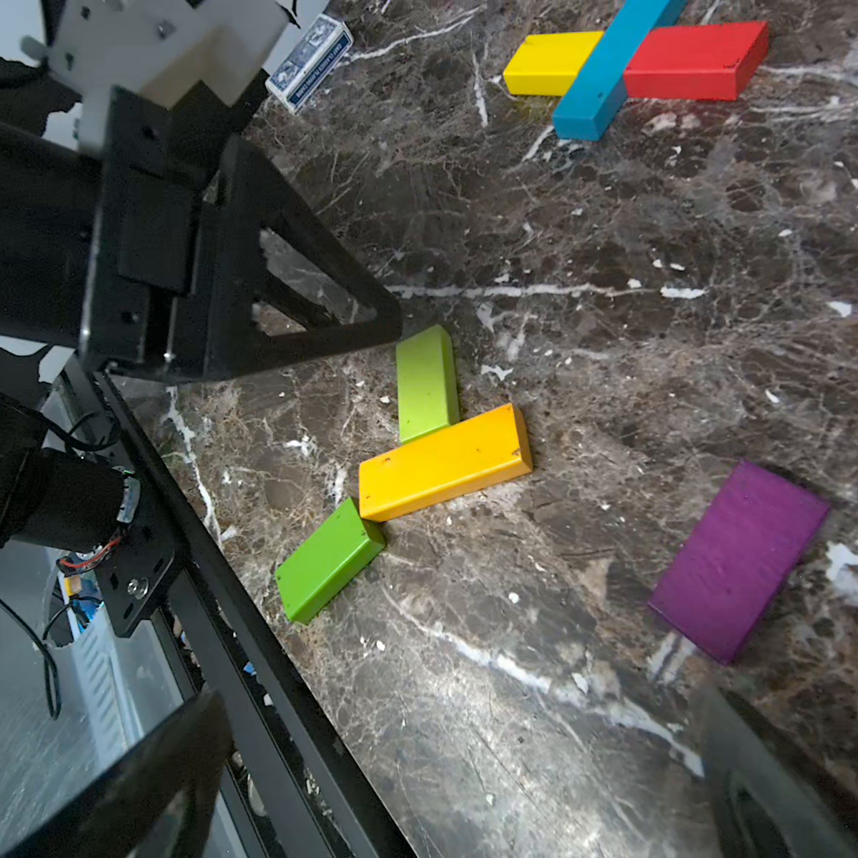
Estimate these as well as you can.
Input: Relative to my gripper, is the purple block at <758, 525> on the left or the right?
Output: right
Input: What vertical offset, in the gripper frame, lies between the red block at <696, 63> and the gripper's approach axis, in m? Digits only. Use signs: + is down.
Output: -0.137
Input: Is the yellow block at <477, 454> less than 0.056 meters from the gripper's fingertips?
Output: No.
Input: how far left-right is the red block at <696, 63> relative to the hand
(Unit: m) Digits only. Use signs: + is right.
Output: +0.118
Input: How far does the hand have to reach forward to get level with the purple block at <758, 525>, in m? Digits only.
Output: 0.069
